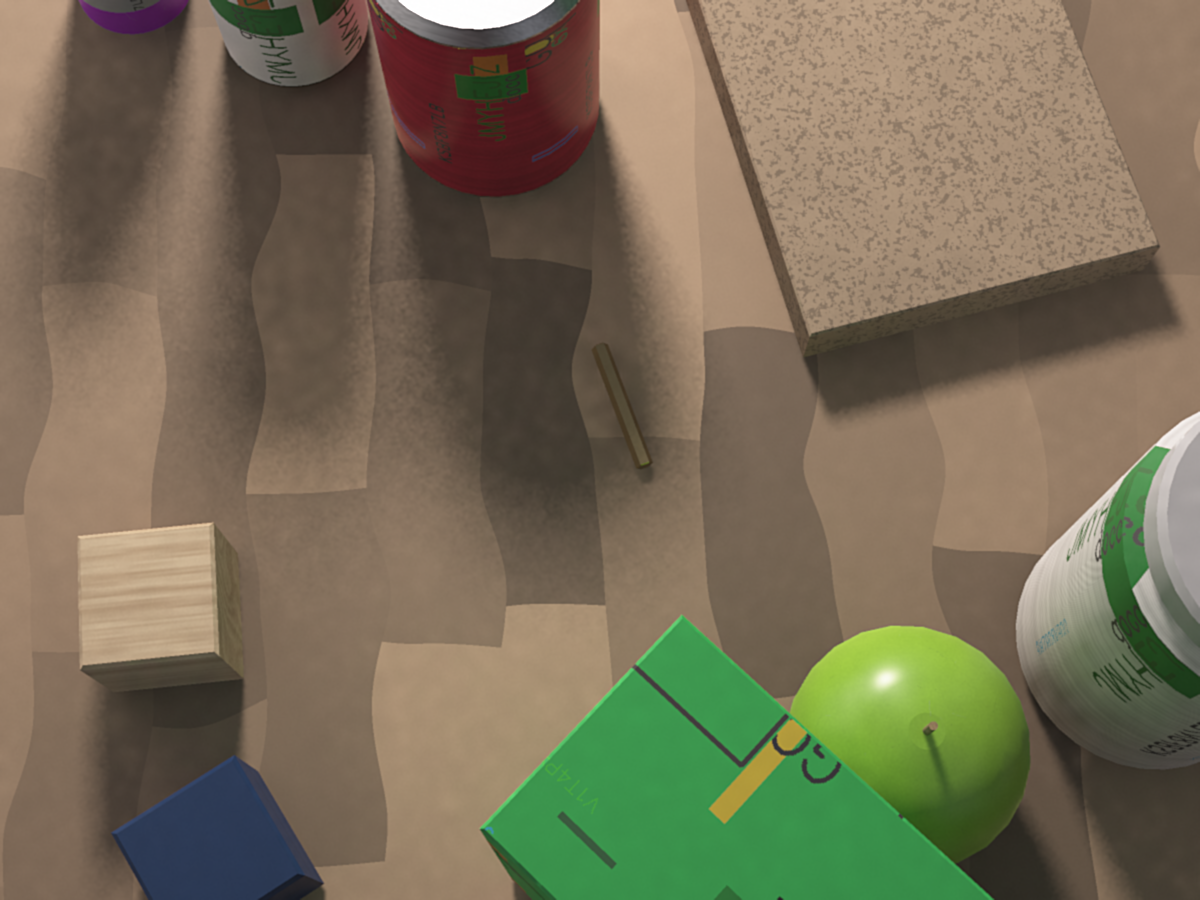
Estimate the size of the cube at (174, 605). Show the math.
Physical span: about 5.1 cm
Edges: (79, 615), (239, 599)
Apparent span = sqrt((239 - 79)^2 + (615 - 599)^2) = 161 px
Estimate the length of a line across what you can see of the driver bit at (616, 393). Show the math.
Physical span: about 4.6 cm
Edges: (598, 344), (645, 467)
Apparent span = sqrt((645 - 598)^2 + (467 - 344)^2) = 132 px
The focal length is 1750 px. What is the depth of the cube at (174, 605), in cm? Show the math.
Distance = focal length * physical span / apparent span = 1750 * 5.1 / 161 = 55.4 cm
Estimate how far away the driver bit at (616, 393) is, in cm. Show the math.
Distance = focal length * physical span / apparent span = 1750 * 4.6 / 132 = 61.0 cm
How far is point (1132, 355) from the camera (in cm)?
60.6
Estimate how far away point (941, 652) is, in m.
0.51
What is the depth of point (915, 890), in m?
0.39
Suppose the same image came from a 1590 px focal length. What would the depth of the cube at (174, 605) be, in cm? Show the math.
Distance = focal length * physical span / apparent span = 1590 * 5.1 / 161 = 50.4 cm
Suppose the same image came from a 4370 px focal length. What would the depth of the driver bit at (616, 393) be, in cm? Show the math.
Distance = focal length * physical span / apparent span = 4370 * 4.6 / 132 = 152.3 cm
